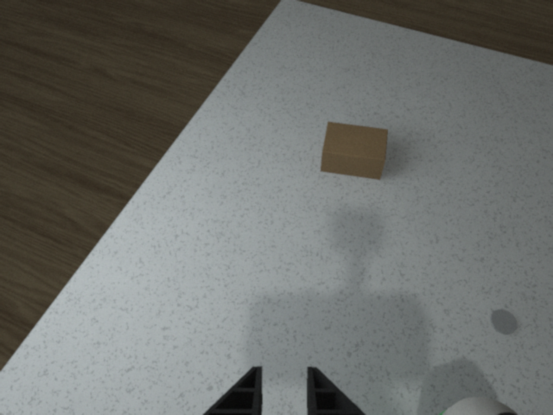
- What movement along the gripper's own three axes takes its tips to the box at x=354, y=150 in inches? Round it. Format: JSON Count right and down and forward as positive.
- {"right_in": 3, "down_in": -2, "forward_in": 14}
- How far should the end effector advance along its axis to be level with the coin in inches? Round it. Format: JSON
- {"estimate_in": 10}
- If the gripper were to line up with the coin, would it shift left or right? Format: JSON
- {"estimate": "right"}
